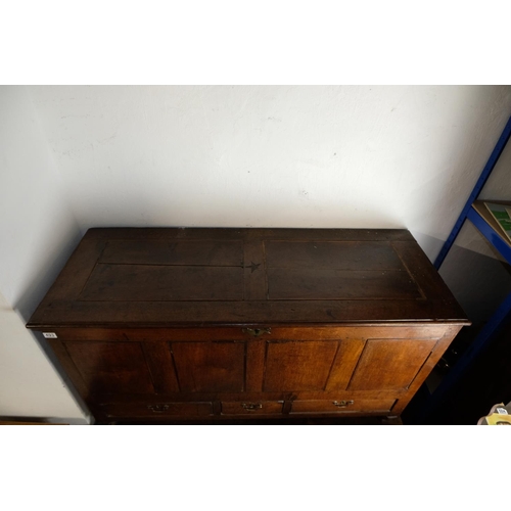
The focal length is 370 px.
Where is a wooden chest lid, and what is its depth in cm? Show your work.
Position in the image: (245, 280)
Edge pixels: (52, 286), (442, 280)
Size in the image = sqrt((442 - 52)^2 + (286 - 280)^2) = 390 px
Actual size: about 134.4 cm
Depth = focal length * actual size / size in the image = 370 * 134.4 / 390 = 127.5 cm
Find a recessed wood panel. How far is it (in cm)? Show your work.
Position in the image: (161, 284)
Edge pixels: (86, 284), (241, 282)
Size in the image = sqrt((241 - 86)^2 + (284 - 282)^2) = 155 px
Actual size: about 52.6 cm
Depth = focal length * actual size / size in the image = 370 * 52.6 / 155 = 125.6 cm
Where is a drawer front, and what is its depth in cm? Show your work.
Position in the image: (157, 409)
Edge pixels: (102, 409), (212, 409)
Size in the image = 212 - 102 = 110 px
Actual size: about 43.4 cm
Depth = focal length * actual size / size in the image = 370 * 43.4 / 110 = 146.0 cm
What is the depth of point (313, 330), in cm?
117.2
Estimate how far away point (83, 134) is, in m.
1.284
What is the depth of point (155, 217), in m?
1.480
